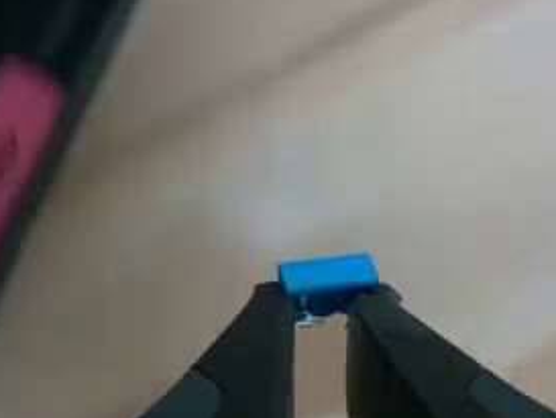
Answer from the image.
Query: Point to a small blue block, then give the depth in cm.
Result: (326, 276), 10.6 centimeters
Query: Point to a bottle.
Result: Can't see any bottle.
